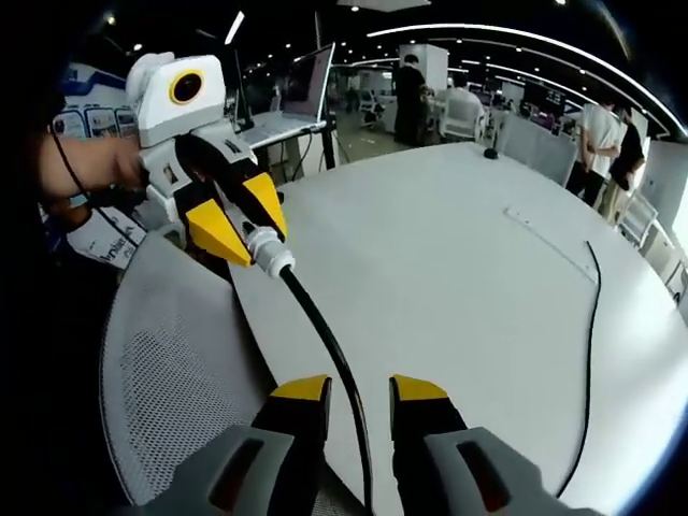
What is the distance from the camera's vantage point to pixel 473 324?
10.55 inches

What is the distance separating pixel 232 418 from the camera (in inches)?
6.83

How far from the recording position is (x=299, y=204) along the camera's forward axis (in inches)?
19.64

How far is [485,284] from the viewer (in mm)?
313

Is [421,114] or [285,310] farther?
[421,114]

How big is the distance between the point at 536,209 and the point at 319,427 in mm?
717

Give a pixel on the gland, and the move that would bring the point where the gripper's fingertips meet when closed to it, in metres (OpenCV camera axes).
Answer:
(269, 256), offset (-0.047, -0.067, -0.015)

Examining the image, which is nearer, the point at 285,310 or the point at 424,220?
the point at 285,310

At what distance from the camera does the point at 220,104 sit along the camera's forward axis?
12.7 centimetres

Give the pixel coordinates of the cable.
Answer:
[323,332]

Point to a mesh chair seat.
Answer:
(172, 398)

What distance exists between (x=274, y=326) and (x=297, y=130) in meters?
0.48

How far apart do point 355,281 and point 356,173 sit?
1.293 ft

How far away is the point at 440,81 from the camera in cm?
375.1

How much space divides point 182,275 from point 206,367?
5.13 inches

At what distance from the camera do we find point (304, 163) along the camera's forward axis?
1.91 metres

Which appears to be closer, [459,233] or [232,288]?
[232,288]

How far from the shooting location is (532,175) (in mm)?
674

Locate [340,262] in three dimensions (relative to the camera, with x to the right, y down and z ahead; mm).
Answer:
(-20, -7, 361)

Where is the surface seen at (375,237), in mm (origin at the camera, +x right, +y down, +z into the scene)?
(41, -54, 402)
